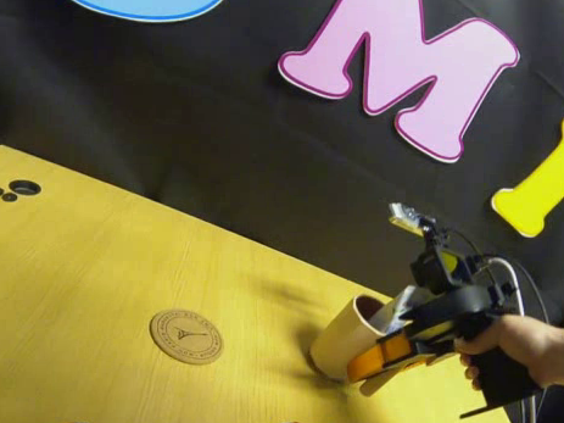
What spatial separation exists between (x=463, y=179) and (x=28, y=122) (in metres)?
0.751

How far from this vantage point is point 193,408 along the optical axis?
0.309 metres

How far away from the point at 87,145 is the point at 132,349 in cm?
40.3

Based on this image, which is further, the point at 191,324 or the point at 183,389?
the point at 191,324

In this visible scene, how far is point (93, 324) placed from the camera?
13.39 inches

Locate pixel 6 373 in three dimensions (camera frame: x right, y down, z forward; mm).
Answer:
(-220, 147, 233)

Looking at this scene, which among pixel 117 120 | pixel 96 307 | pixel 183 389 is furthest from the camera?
pixel 117 120

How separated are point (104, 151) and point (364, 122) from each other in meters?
0.418

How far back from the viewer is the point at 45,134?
54.8 cm

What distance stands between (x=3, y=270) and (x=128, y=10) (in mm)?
418

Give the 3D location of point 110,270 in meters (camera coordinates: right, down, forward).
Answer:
(-0.207, 0.078, 0.434)

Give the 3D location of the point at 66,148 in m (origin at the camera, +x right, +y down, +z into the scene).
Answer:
(-0.348, -0.131, 0.569)

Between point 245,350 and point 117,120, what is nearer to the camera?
point 245,350

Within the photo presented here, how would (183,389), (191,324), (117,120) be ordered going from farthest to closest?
1. (117,120)
2. (191,324)
3. (183,389)

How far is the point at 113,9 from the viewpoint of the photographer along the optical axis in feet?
1.441

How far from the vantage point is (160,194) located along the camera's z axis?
2.095 feet

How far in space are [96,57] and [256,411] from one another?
22.19 inches

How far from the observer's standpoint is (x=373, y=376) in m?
0.416

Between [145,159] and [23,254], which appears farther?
[145,159]

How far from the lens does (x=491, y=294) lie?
393mm

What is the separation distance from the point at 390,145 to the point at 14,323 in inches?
23.15

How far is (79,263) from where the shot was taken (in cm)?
41.3

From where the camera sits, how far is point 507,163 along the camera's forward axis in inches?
25.41
